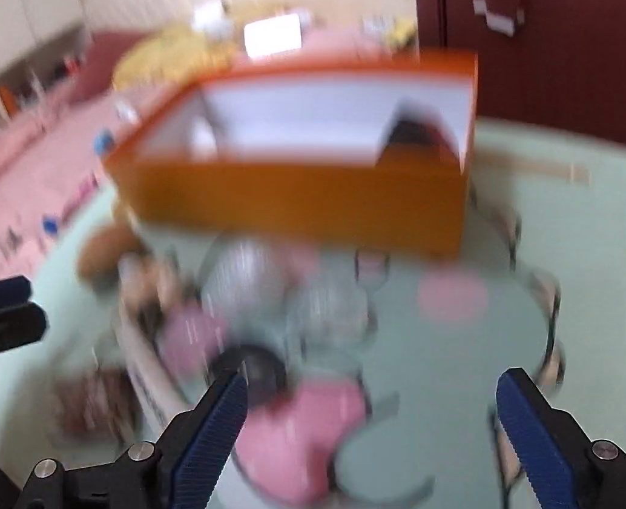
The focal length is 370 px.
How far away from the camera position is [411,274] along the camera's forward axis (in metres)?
0.19

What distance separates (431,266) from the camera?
0.19m

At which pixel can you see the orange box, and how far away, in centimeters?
[299, 191], 17.2 centimeters

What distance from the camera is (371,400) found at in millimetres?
151

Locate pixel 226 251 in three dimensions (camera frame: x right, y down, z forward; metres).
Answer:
(-0.055, -0.002, 0.233)

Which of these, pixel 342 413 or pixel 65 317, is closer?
pixel 342 413

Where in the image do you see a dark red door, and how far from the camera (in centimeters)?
(583,13), 52.3 centimeters

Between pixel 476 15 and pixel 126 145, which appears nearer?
pixel 126 145

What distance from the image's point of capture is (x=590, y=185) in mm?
207

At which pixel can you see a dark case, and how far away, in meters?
(414, 134), 0.202 meters

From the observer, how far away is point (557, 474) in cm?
5.7

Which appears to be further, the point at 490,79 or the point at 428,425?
the point at 490,79

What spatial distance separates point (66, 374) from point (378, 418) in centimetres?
19.6

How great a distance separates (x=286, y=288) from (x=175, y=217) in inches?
3.76

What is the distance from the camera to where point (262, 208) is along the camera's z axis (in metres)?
0.19

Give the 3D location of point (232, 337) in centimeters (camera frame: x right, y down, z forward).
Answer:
(-3.9, 3.9, 17.4)

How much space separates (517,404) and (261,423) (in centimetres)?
11.1

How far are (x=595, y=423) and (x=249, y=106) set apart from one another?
32.1 cm

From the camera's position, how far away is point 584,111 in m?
0.68

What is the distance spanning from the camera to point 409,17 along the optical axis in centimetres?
79.0
